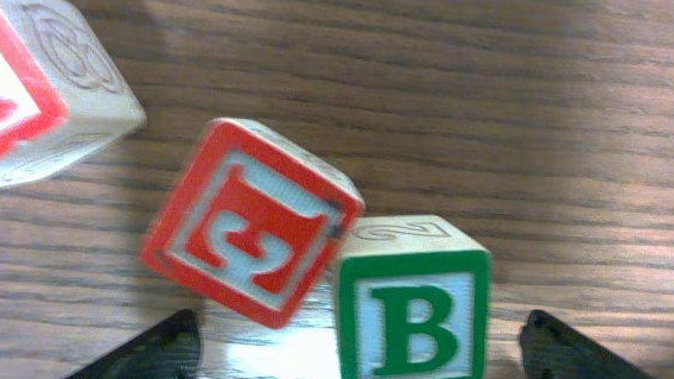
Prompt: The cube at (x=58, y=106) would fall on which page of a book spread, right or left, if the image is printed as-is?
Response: left

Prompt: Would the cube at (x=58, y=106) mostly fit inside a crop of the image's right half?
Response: no

